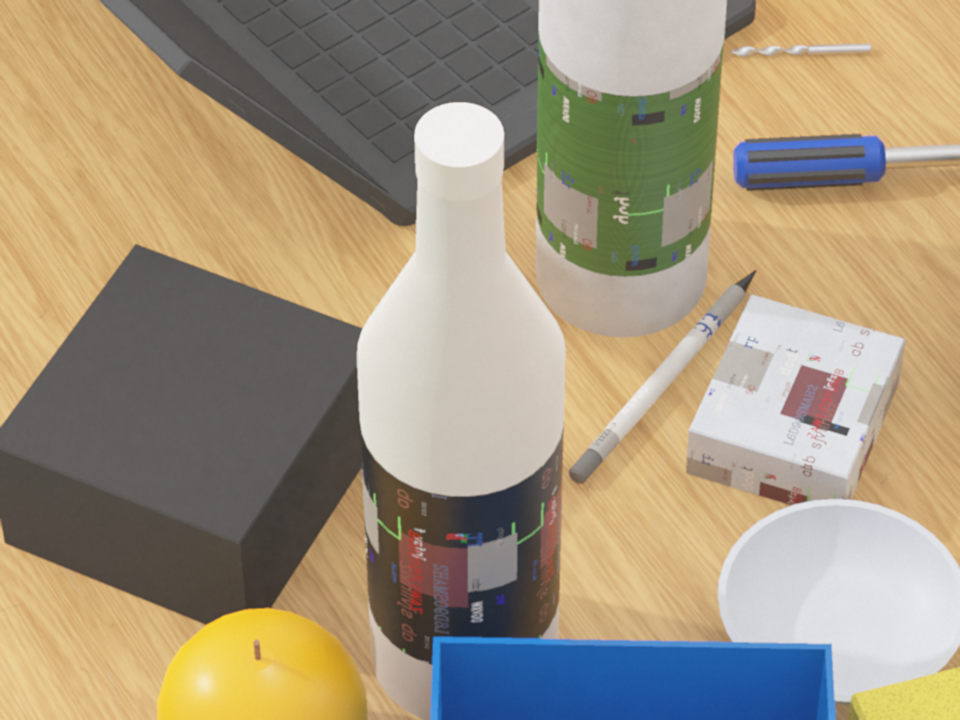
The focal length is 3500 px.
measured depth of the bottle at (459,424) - 1.25 m
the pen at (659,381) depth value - 1.50 m
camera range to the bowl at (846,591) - 1.43 m
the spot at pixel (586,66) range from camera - 1.40 m
